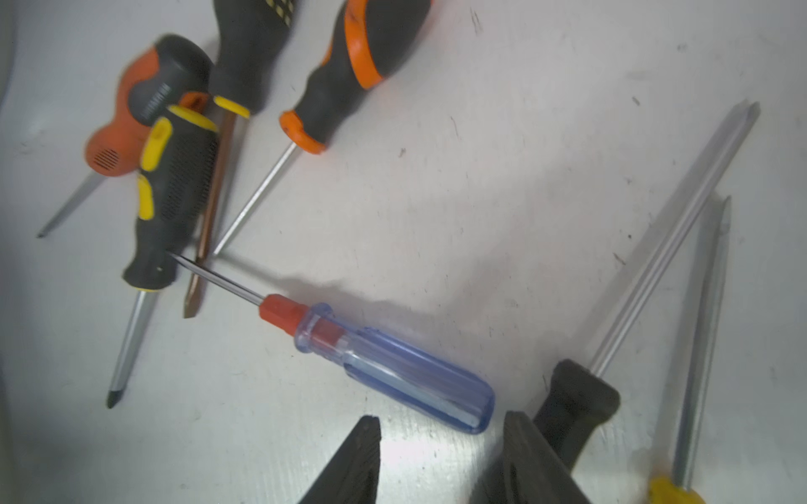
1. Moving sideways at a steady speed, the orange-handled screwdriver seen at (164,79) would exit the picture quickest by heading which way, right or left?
Left.
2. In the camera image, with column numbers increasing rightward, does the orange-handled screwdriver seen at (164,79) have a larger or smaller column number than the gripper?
Smaller.
